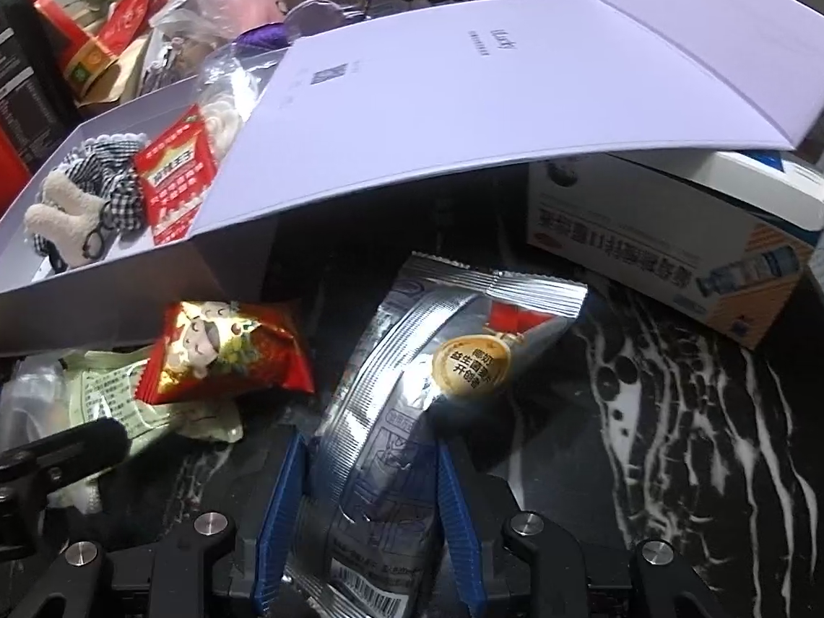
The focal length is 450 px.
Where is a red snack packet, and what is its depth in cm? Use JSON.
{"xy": [216, 351], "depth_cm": 15.2}
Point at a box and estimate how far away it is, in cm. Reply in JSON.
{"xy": [717, 233], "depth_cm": 11.9}
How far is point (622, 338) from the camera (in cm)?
15.5
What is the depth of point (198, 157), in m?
0.245
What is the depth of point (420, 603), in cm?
11.7
